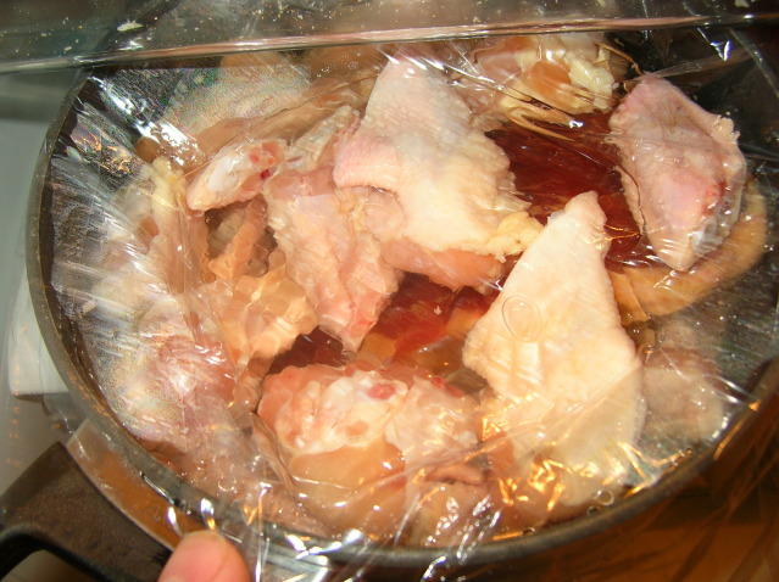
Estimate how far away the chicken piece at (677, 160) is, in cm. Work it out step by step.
Endpoints: (649, 75), (701, 257)
Actual span ≈ 7.1 cm
Apparent span = √((701 - 649)² + (257 - 75)²) = 189 px
Focal length ≈ 810 px
Depth = focal length × actual span / apparent span = 810 × 7.1 / 189 = 30.4 cm
